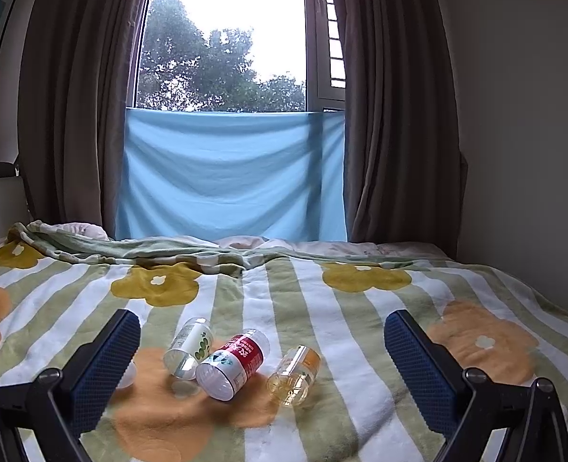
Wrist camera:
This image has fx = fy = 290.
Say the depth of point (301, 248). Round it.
About 1.1 metres

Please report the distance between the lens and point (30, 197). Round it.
About 1.0 metres

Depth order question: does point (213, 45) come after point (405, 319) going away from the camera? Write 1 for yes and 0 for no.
1

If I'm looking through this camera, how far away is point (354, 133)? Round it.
About 1.3 metres

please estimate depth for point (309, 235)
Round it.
About 1.5 metres

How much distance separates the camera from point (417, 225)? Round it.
About 1.4 metres

